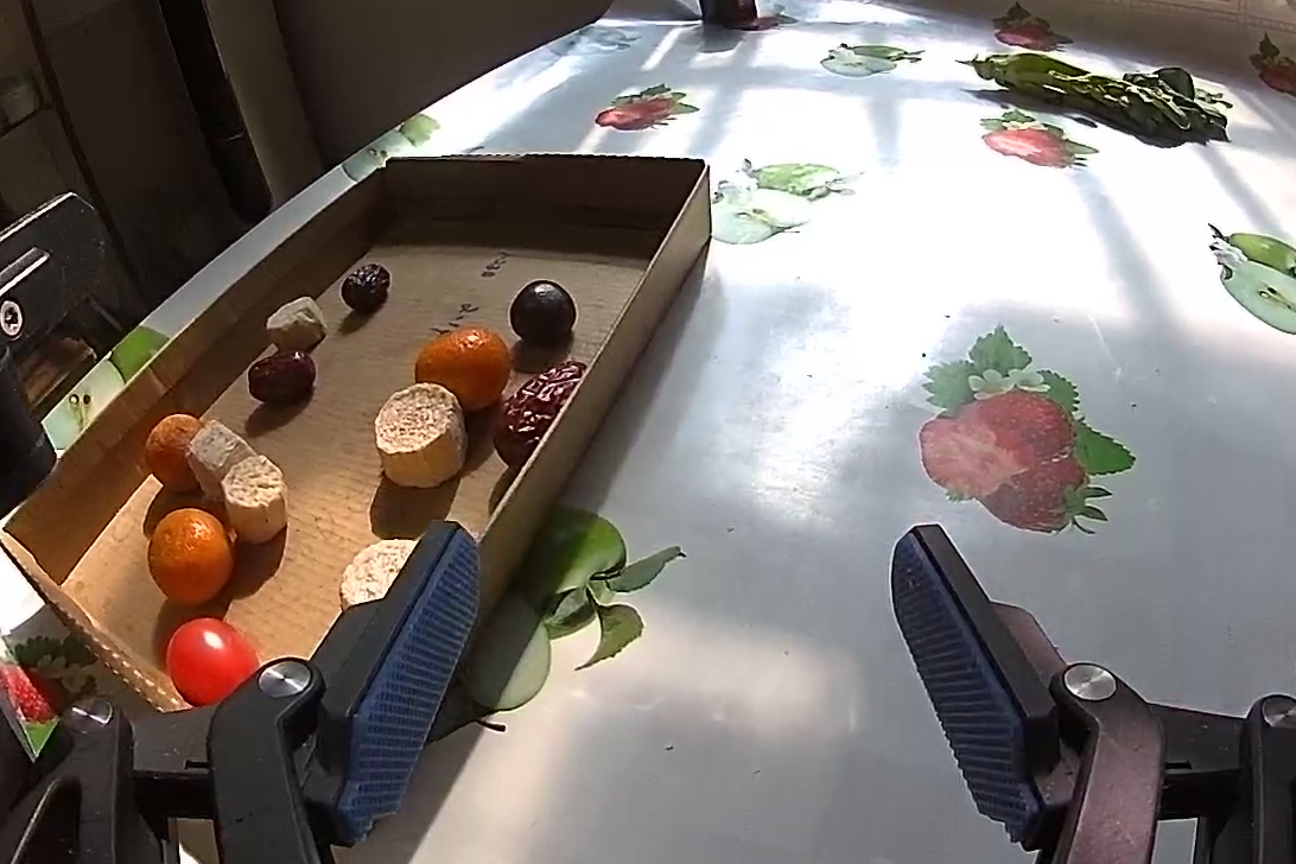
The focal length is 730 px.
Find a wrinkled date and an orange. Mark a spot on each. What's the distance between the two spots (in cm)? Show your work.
Wrinkled date: at (525, 418), depth ≈ 22.4 cm
Orange: at (465, 359), depth ≈ 24.4 cm
Offset in the image plane ≈ 3.1 cm
Depth offset = 24.4 - 22.4 = 2.0 cm
Straight-line distance = √(offset in the image plane² + depth offset²) = √(3.1² + 2.0²) = 3.7 cm
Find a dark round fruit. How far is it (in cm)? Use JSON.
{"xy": [545, 310], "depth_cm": 28.4}
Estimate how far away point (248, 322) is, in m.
0.314
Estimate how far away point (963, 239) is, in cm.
31.9
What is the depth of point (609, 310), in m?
0.307
